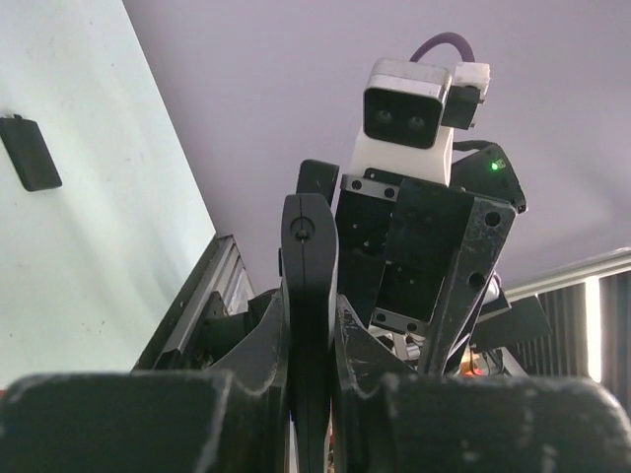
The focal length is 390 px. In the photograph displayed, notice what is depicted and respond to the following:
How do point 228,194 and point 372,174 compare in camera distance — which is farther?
point 228,194

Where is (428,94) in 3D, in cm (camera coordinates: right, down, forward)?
(5.4, -7.2, 19.1)

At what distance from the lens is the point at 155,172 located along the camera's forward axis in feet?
1.733

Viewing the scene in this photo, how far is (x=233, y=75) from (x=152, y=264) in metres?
0.400

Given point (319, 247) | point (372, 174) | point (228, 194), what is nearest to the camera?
point (319, 247)

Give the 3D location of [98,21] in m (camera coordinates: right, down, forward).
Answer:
(-0.280, -0.277, 0.483)

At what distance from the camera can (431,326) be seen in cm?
18.8

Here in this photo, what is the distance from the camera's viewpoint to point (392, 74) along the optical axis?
19.8 centimetres

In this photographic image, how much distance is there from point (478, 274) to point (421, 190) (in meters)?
0.054

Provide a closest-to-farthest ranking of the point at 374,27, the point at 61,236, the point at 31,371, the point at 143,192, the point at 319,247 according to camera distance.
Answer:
1. the point at 319,247
2. the point at 31,371
3. the point at 61,236
4. the point at 143,192
5. the point at 374,27

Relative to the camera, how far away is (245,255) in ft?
2.692

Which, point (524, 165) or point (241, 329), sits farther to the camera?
point (524, 165)

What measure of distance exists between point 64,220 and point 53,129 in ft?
0.287

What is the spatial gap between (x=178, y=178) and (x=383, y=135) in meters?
0.464

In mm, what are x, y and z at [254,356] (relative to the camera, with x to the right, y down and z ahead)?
(-14, 26, 84)

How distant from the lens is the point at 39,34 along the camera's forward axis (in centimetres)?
36.4

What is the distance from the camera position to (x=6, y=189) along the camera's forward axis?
0.909 ft

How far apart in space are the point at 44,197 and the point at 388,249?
28.1 cm

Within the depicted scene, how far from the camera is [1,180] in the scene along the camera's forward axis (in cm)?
27.4

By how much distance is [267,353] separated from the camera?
0.085m

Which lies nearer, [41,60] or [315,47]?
[41,60]

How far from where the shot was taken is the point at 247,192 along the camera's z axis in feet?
2.524

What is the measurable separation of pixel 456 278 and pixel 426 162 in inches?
2.84
